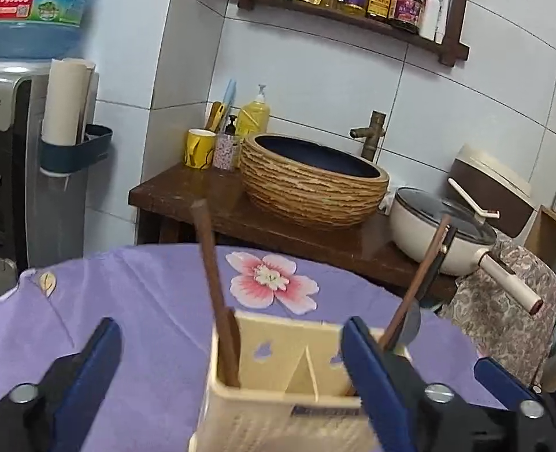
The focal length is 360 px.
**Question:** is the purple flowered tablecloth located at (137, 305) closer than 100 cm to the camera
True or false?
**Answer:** true

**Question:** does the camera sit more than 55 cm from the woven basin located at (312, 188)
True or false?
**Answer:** true

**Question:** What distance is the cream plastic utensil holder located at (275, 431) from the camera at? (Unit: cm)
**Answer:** 19.4 cm

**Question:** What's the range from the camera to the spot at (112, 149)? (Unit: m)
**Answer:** 0.804 m

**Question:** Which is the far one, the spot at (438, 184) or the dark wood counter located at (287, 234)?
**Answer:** the spot at (438, 184)

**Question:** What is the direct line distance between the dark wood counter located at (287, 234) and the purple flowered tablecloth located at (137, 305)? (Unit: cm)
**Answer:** 40.0 cm

